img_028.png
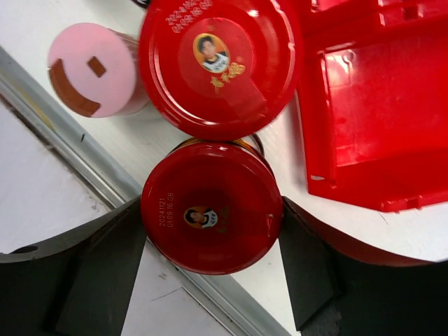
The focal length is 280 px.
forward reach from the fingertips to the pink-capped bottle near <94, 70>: 45 mm
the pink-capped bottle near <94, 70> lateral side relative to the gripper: Left
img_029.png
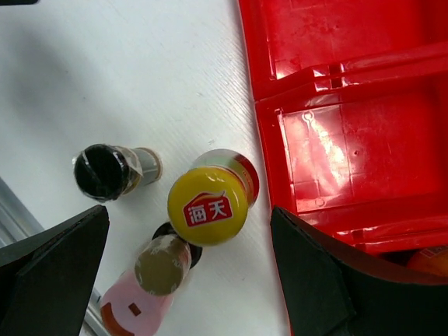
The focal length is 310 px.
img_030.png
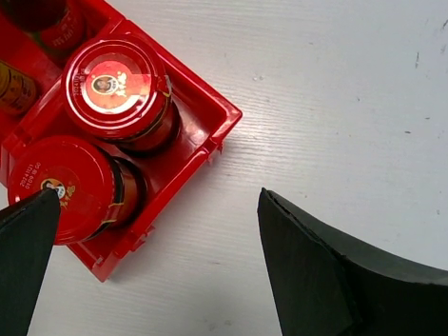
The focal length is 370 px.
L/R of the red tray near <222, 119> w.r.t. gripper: Right
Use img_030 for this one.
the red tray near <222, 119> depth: 278 mm
